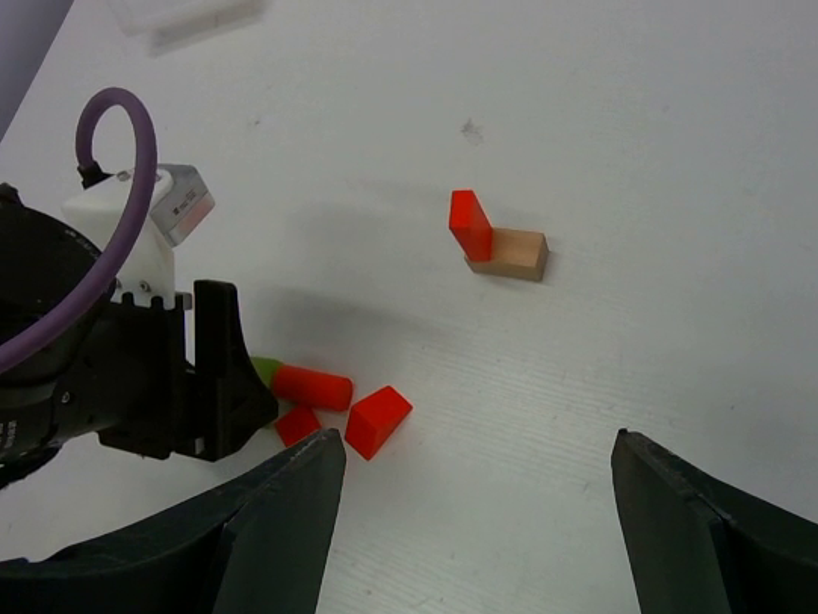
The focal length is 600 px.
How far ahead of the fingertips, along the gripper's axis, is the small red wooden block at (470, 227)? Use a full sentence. The small red wooden block at (470, 227) lies ahead of the gripper tips, along the gripper axis, by 20.3 cm.
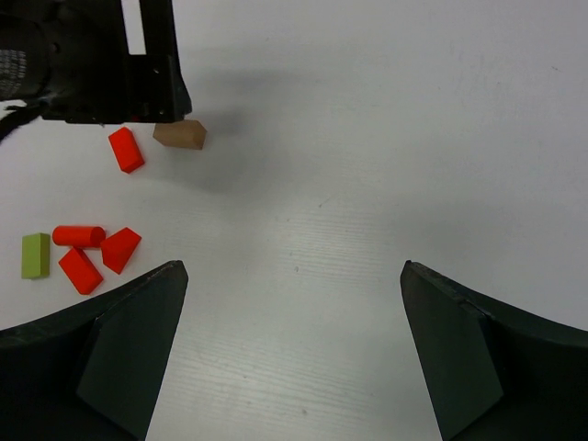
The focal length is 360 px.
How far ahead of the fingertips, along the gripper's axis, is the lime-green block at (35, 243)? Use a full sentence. The lime-green block at (35, 243) lies ahead of the gripper tips, along the gripper axis, by 16.4 cm.
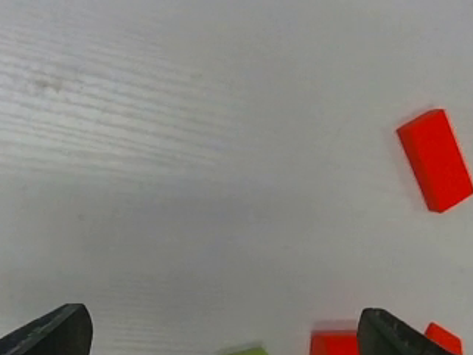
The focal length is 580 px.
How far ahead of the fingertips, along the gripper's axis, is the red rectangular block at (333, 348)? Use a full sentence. The red rectangular block at (333, 348) lies ahead of the gripper tips, along the gripper axis, by 6.6 cm.
